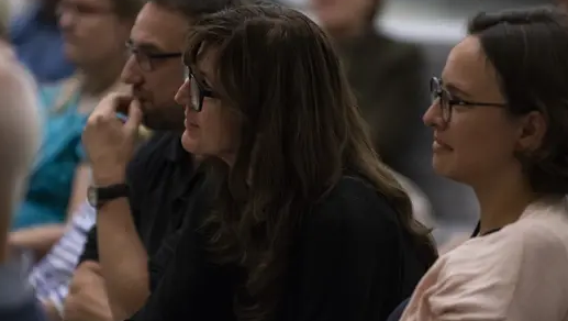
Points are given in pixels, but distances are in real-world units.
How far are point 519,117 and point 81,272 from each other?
1613mm

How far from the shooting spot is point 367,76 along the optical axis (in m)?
8.48

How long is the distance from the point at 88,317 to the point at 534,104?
1.63 metres

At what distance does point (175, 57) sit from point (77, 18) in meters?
1.79

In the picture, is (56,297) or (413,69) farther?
(413,69)

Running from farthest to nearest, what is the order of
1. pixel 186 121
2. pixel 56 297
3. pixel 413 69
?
pixel 413 69 > pixel 56 297 > pixel 186 121

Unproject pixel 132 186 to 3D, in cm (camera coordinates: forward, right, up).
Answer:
(523, -30, -5)

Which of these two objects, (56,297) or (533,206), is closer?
(533,206)

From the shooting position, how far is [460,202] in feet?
30.2

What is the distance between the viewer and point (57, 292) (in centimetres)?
568

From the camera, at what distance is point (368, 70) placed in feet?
27.9

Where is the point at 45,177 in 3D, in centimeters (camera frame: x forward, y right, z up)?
(674, -60, -4)

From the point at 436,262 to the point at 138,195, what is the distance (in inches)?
59.4

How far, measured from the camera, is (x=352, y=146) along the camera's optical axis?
4270 millimetres

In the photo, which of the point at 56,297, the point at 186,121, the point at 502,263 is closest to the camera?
the point at 502,263

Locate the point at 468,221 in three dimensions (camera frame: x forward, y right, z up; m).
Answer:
(9.13, 0.63, -0.21)

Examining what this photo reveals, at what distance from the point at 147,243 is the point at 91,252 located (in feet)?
0.85

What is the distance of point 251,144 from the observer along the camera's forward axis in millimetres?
4160

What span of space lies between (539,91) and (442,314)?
0.35 meters

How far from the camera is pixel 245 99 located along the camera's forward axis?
13.5ft

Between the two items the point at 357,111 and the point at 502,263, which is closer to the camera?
the point at 502,263

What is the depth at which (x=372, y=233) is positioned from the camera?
409 cm

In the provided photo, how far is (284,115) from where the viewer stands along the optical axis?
4.10 metres
